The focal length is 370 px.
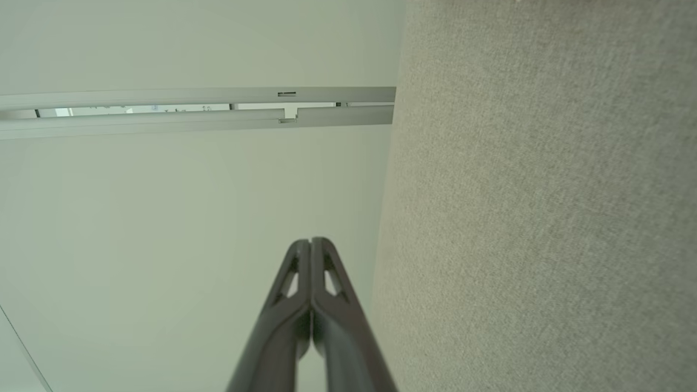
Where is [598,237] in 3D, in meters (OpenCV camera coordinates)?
(0.105, 0.018, 0.166)

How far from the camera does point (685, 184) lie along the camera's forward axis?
0.442ft

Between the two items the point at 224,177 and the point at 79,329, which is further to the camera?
the point at 79,329

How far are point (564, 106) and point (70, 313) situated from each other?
1.090 metres

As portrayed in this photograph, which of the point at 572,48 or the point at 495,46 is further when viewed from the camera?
the point at 495,46

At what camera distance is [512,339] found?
219 millimetres

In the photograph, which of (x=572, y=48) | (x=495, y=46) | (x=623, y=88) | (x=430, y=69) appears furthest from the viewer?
(x=430, y=69)

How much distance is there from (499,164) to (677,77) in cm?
9.8

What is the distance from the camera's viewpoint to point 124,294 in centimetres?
83.4

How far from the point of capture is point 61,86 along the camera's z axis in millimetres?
623

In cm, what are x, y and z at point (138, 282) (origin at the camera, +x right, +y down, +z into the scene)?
(-51.4, 21.4, 82.9)

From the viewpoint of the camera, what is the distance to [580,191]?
0.175m

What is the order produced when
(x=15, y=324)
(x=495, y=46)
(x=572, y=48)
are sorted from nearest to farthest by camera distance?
(x=572, y=48) < (x=495, y=46) < (x=15, y=324)

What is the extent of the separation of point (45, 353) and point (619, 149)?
4.162ft

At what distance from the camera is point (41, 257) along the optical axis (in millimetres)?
747

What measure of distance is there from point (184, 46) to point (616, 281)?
0.697 metres

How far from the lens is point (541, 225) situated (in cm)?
19.7

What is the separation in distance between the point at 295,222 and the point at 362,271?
22.6 cm

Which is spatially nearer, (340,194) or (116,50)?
(116,50)

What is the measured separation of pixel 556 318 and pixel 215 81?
665mm

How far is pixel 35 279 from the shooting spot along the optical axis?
768mm

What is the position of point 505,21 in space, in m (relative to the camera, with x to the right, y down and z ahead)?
(0.087, -0.098, 0.221)

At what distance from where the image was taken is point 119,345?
90.4 centimetres
